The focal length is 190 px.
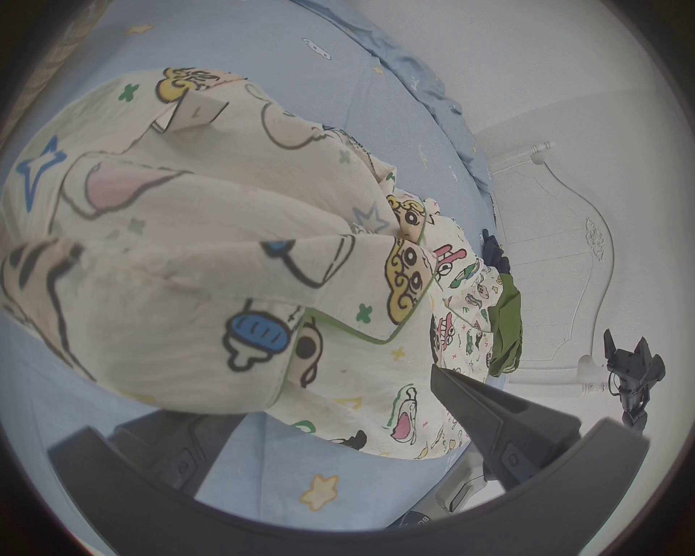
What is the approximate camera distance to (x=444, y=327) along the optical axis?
0.723 feet

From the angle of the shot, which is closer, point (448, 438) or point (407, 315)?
point (407, 315)

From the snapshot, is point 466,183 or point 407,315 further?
point 466,183

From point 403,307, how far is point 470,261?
4.61 inches

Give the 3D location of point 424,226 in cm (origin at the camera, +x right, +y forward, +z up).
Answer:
(5.3, 12.0, 3.5)

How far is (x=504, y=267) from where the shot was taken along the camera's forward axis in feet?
1.446

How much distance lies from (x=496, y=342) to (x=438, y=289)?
1.395 ft

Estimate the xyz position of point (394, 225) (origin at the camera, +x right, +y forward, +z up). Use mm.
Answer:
(31, 116, 34)

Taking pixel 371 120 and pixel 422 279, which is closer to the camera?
pixel 422 279

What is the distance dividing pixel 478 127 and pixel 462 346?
6.305 ft

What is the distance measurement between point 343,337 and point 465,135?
83.5 cm

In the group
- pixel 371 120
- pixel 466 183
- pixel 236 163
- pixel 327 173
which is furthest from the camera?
pixel 466 183

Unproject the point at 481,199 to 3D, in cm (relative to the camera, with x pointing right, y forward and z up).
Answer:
(60.6, 69.8, 35.5)

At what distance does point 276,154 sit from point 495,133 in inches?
76.60

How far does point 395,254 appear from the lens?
3.42 inches

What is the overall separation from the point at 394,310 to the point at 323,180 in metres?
0.069

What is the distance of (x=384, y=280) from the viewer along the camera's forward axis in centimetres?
8.2

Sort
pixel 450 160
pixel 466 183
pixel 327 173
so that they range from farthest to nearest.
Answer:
pixel 466 183
pixel 450 160
pixel 327 173

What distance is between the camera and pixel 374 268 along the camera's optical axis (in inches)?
3.09

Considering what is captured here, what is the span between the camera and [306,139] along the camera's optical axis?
2.79 inches

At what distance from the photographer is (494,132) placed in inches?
41.06

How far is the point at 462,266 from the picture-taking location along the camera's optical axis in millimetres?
159

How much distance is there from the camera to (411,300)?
9.2 cm
